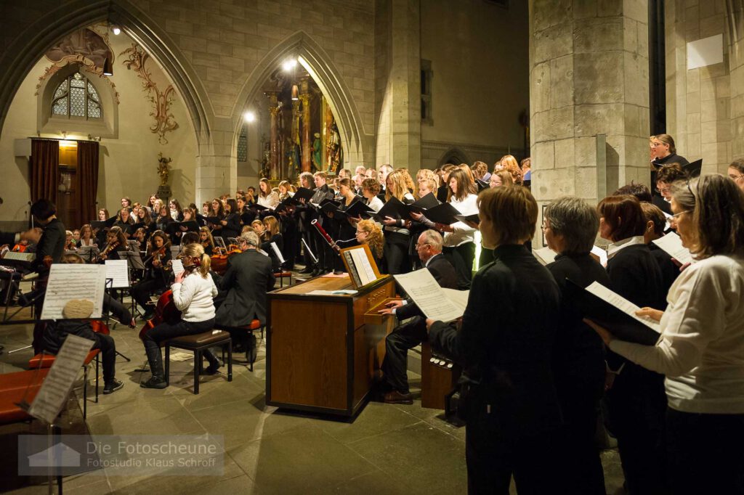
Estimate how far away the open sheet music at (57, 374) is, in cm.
212.1
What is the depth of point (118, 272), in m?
5.805
